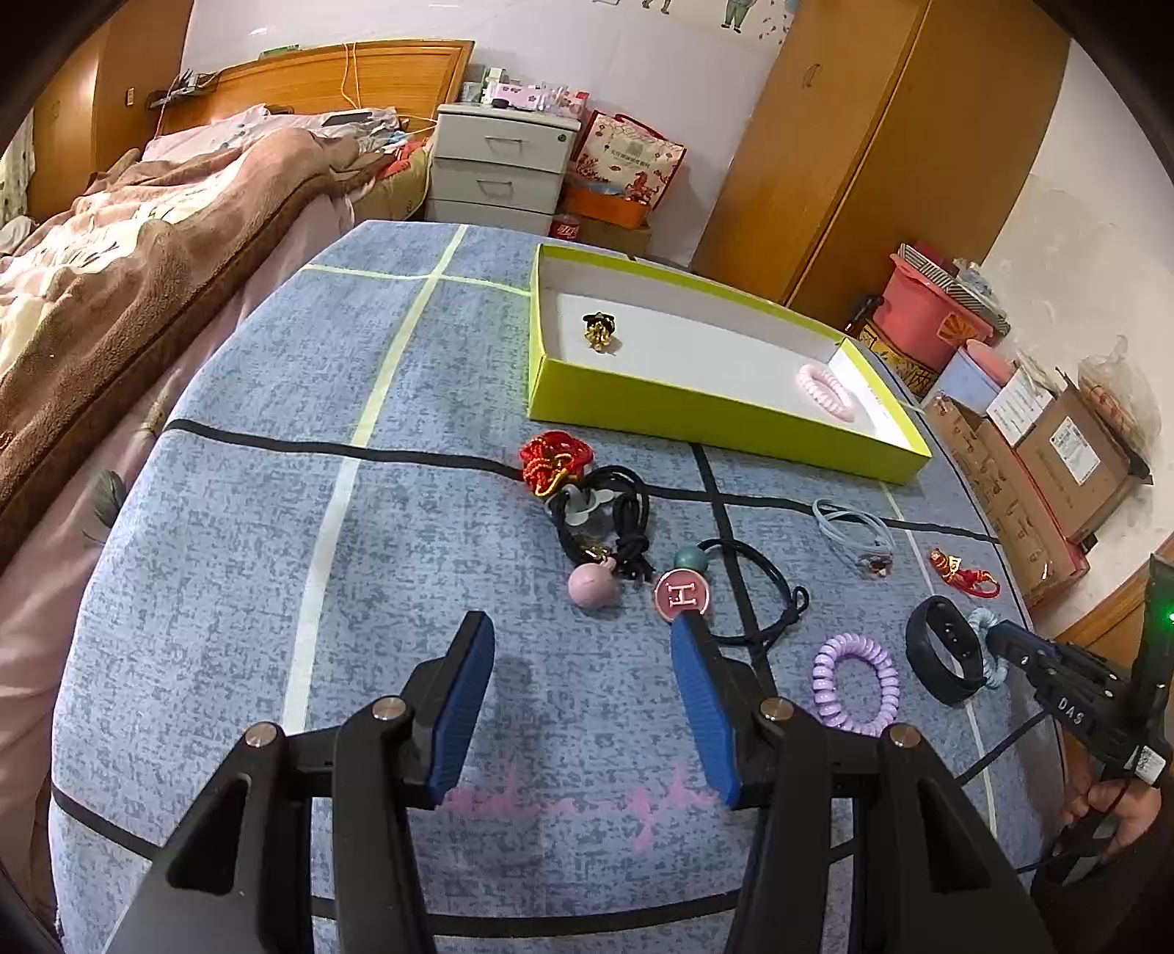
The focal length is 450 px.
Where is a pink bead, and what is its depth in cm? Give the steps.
Position in the image: (593, 588)
Endpoints: (568, 591), (615, 580)
Apparent size = √((615 − 568)² + (591 − 580)²) = 48 px
Physical size ≈ 1.6 cm
Distance = focal length × physical size / apparent size = 450 × 1.6 / 48 = 15.0 cm
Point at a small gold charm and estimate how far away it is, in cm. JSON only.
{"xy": [601, 326], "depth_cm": 24.4}
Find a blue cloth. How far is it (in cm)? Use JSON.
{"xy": [580, 806], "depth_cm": 10.6}
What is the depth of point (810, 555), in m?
0.193
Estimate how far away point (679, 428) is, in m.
0.209
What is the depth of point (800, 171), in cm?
86.8
